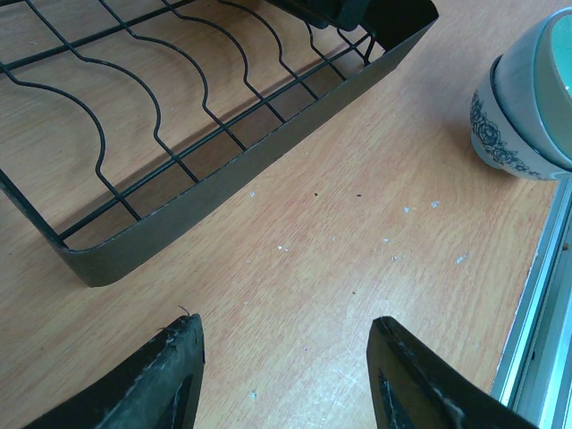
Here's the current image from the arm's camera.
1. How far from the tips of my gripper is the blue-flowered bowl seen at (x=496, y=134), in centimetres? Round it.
25 cm
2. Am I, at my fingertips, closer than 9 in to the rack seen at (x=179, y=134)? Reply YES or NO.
YES
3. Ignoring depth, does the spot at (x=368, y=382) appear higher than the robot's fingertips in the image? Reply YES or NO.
NO
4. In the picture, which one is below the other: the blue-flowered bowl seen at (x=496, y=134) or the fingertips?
the fingertips
